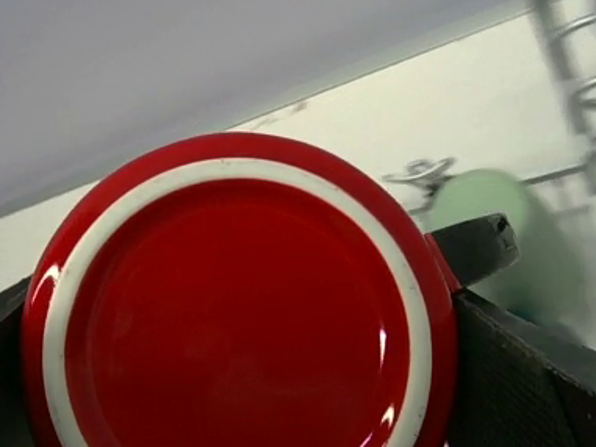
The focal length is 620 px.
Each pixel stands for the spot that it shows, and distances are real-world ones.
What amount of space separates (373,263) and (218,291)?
0.03 m

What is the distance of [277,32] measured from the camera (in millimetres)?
607

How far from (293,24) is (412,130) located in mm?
159

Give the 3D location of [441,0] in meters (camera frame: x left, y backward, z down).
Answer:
(-0.135, -0.581, -0.210)

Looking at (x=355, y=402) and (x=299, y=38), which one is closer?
(x=355, y=402)

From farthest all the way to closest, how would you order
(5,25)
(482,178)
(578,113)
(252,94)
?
1. (252,94)
2. (5,25)
3. (482,178)
4. (578,113)

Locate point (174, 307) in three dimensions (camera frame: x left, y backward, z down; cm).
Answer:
(2.1, -10.4, 1.4)

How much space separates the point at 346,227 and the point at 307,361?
2.3 centimetres

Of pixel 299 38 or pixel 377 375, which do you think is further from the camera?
pixel 299 38

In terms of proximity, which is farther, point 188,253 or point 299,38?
point 299,38

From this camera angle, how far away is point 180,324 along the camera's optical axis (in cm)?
10.4

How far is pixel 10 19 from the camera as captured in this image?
0.57 meters

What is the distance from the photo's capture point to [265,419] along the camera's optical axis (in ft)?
0.34

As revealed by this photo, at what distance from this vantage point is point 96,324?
0.339 feet

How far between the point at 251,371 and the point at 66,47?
1.949 feet

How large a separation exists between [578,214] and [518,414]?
0.41 metres

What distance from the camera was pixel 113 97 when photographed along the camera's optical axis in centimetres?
68.3

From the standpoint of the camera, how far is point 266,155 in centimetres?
10.4

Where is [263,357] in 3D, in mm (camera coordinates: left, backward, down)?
(6, -105, 22)

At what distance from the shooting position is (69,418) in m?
0.10

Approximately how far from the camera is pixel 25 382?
10.8cm

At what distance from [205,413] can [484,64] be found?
1.694 feet

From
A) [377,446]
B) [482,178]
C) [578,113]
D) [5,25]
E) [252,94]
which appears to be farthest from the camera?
[252,94]
